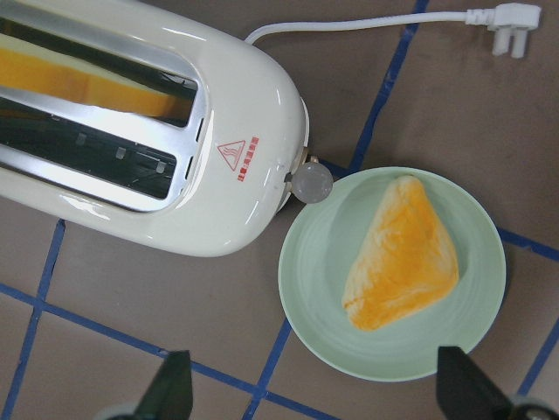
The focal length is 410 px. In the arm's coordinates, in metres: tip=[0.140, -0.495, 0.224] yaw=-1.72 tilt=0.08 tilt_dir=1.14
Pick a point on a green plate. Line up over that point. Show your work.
Green plate: at (325, 238)
Spot straight below the gripper: (312, 250)
Gap right in the image ≈ 0.011 m
Gap up in the image ≈ 0.012 m
Image right, in the arm's axes = (cos(yaw), sin(yaw)) = (cos(-1.72), sin(-1.72)) = (-0.149, -0.989)
Image up, in the arm's axes = (-sin(yaw), cos(yaw)) = (0.989, -0.149)
Move = gap right × image right + gap up × image up = 0.011 × (-0.149, -0.989) + 0.012 × (0.989, -0.149) = (0.010, -0.013) m
New position = tip + move = (0.140, -0.495) + (0.010, -0.013) = (0.150, -0.508) m
Distance to move = √(0.010² + (-0.013)²) = 0.016 m
Lined up before the move (within 0.02 m)? 0.016 < 0.02, so yes
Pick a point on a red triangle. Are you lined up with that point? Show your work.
Red triangle: at (231, 150)
Spot straight below the gripper: (312, 250)
Gap right in the image ≈ -0.042 m
Gap up in the image ≈ 0.085 m
Image right, in the arm's axes = (cos(yaw), sin(yaw)) = (cos(-1.72), sin(-1.72)) = (-0.149, -0.989)
Image up, in the arm's axes = (-sin(yaw), cos(yaw)) = (0.989, -0.149)
Move = gap right × image right + gap up × image up = -0.042 × (-0.149, -0.989) + 0.085 × (0.989, -0.149) = (0.090, 0.029) m
New position = tip + move = (0.140, -0.495) + (0.090, 0.029) = (0.230, -0.466) m
Distance to move = √(0.090² + 0.029²) = 0.095 m
Lined up (within 0.02 m)? 0.095 ≥ 0.02, so no
